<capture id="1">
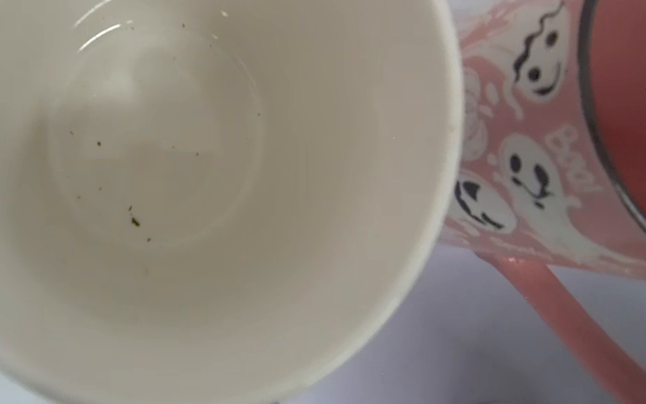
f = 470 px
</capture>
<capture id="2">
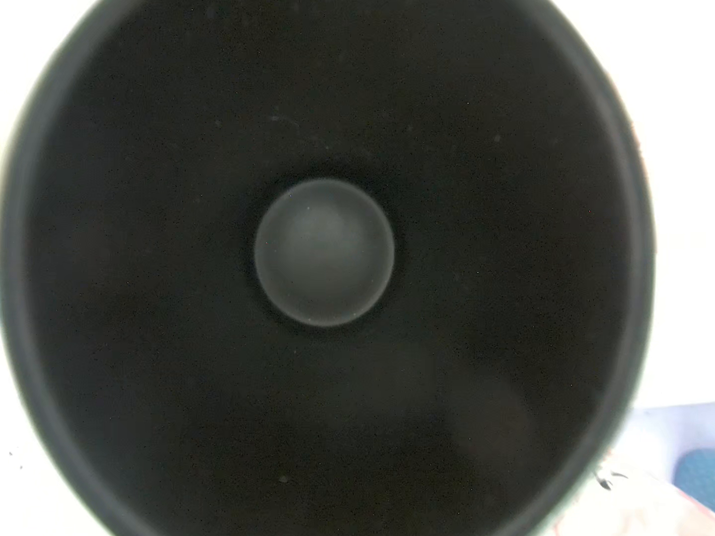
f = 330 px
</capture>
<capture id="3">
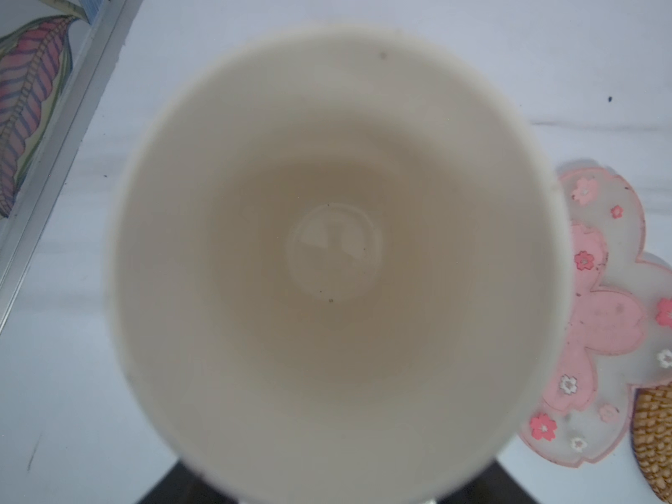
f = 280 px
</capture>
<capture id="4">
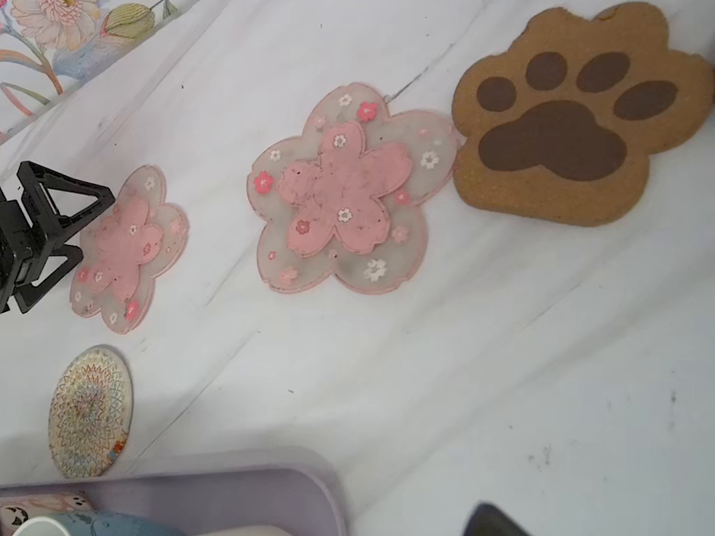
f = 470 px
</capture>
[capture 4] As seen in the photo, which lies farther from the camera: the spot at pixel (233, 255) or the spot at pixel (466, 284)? The spot at pixel (233, 255)
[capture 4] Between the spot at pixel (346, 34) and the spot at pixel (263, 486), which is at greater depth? The spot at pixel (346, 34)
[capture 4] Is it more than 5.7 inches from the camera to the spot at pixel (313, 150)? Yes
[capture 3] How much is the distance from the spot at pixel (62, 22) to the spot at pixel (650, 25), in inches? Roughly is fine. About 14 inches
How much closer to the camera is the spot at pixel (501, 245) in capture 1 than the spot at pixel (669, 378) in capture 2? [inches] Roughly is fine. 2 inches
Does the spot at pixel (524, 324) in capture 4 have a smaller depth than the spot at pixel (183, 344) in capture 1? No
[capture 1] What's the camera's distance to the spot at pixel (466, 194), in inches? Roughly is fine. About 7 inches
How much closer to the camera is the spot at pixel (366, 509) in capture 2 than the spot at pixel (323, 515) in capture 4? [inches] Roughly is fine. 8 inches
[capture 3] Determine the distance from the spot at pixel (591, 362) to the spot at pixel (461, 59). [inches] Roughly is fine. About 7 inches
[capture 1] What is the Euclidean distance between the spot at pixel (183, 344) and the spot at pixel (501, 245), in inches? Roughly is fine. About 5 inches
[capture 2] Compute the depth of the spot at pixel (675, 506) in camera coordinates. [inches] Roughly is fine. About 6 inches
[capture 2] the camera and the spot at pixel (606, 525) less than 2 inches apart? No
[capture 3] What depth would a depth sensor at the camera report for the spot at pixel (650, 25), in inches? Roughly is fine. About 6 inches
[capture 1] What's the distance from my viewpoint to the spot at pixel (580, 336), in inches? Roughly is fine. About 8 inches
